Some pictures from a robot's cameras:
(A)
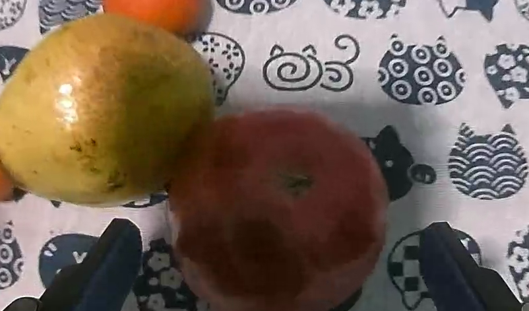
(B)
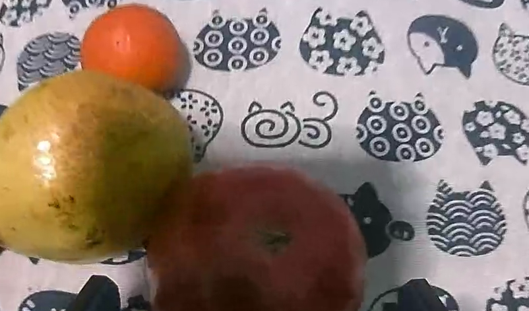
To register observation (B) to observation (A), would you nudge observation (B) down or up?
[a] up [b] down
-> a
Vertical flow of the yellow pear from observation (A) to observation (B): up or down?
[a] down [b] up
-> a
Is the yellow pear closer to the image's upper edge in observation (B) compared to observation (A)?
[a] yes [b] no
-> b
